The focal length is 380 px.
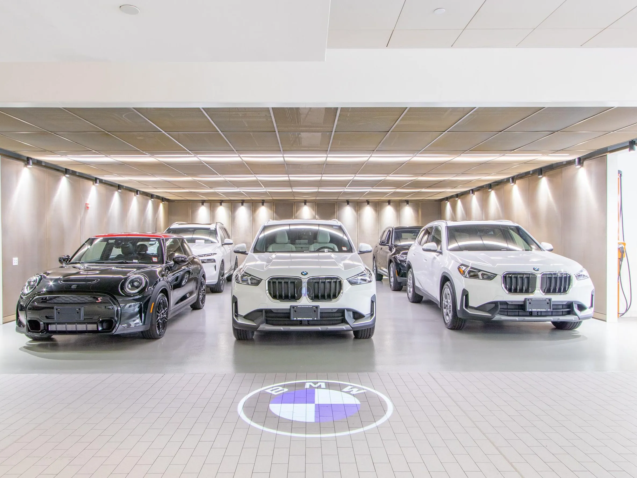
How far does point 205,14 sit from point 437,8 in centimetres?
214

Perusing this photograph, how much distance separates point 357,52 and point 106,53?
2.68 m

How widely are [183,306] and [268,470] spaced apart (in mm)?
4474

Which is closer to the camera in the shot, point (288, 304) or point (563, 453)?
point (563, 453)

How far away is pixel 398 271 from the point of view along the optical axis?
387 inches

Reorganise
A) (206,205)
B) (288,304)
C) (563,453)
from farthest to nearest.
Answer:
1. (206,205)
2. (288,304)
3. (563,453)

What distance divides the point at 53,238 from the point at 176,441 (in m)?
7.58

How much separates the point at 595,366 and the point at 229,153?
6.58 metres

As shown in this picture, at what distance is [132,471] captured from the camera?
2.19 meters

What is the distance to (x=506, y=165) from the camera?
8.90 metres

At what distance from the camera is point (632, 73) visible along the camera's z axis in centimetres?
441

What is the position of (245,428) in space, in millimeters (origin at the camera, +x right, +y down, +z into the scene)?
(-521, 1360, 2701)

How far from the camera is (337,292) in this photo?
4617mm

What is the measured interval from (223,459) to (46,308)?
11.4ft

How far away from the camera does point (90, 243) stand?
5.91 metres

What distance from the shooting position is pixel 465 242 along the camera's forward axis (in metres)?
6.36

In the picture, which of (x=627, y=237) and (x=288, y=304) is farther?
(x=627, y=237)

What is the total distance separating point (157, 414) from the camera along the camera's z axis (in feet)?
9.62

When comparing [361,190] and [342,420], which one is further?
[361,190]

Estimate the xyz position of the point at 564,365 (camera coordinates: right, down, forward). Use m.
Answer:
(2.71, 1.39, 4.20)

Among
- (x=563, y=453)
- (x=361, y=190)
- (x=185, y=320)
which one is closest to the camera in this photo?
(x=563, y=453)

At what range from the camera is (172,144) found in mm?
6686

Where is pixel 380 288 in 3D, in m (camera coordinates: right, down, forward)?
(1.72, 1.39, 10.56)
